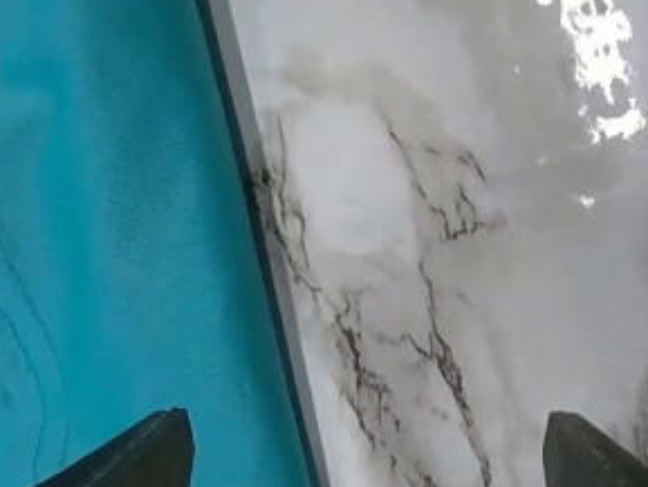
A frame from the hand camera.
Estimate how far pixel 593,66 lies from pixel 451,37 in the physical scene. No need to be exact.
0.03 metres
Estimate how far pixel 261,414 lies from pixel 88,113 in the physical scene. No need to be exact.
0.07 metres
Estimate how far pixel 615,418 lies from pixel 505,449 in the physical scene. No need to be exact.
0.02 metres
Tell me the distance from the viewpoint to pixel 593,66. No need to be exact.
0.16 metres
Estimate depth: pixel 615,418. No need to be exact.
0.16 metres
Estimate how far from the lens pixel 261,414 is. No need to be exact.
0.18 metres
